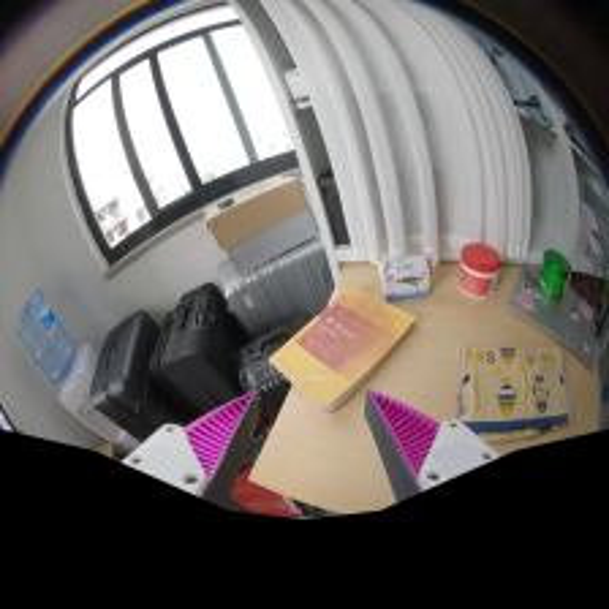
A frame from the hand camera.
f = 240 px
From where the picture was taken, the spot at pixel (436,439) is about 8.2 cm away.
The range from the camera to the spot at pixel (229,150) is 88.9 cm.
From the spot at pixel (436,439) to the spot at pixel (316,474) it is 25.6 cm.
